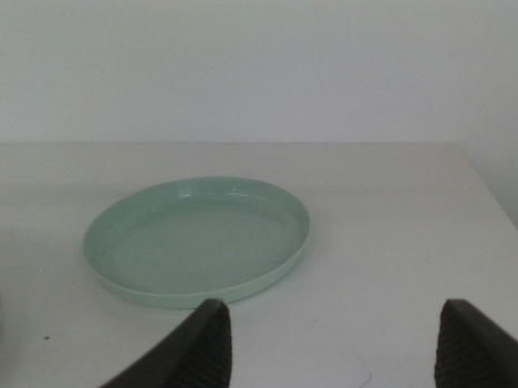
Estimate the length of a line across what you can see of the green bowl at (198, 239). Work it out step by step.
Real size ≈ 18.5 cm
Edges: (88, 261), (309, 222)
Apparent size = √((309 − 88)² + (261 − 222)²) = 224 px
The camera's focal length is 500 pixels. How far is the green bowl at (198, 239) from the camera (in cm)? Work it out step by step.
Depth = focal length × real size / apparent size = 500 × 18.5 / 224 = 41.3 cm
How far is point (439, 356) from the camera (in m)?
0.116
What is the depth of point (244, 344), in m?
0.337
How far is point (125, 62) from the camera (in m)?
0.597
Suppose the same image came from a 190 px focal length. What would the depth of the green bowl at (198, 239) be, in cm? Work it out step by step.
Depth = focal length × real size / apparent size = 190 × 18.5 / 224 = 15.7 cm
